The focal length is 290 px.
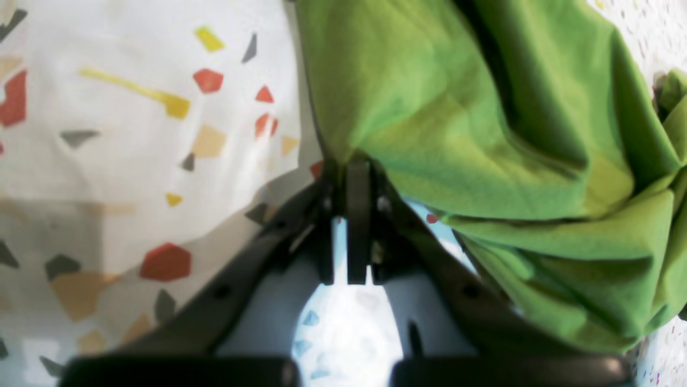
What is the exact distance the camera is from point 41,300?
84mm

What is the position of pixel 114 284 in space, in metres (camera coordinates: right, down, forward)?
(-0.074, 0.028, 0.091)

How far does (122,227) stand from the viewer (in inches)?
3.64

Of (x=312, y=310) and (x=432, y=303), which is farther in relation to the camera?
(x=312, y=310)

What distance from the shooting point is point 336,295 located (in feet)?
0.404

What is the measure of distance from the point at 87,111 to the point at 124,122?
1.0cm

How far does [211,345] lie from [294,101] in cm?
9.3

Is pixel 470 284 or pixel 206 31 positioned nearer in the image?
pixel 470 284

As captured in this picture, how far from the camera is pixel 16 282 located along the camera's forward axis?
82 mm

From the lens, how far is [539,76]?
0.154 m

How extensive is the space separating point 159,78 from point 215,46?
23 mm

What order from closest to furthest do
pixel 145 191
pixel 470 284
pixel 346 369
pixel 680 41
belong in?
pixel 470 284
pixel 145 191
pixel 346 369
pixel 680 41

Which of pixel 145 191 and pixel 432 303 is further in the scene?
pixel 145 191

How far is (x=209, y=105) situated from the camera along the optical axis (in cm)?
10.4

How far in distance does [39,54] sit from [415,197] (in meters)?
0.138

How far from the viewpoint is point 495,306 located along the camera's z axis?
0.196 feet

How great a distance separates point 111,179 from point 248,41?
68mm

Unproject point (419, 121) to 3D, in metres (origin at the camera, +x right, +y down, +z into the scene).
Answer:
(0.032, -0.034, 0.131)

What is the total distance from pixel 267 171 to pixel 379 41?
0.229 feet

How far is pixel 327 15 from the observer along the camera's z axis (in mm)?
119

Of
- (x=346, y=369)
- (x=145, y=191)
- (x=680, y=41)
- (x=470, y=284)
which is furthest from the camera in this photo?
(x=680, y=41)

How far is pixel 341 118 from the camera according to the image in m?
0.114

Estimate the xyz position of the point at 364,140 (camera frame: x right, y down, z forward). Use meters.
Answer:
(0.006, -0.023, 0.119)
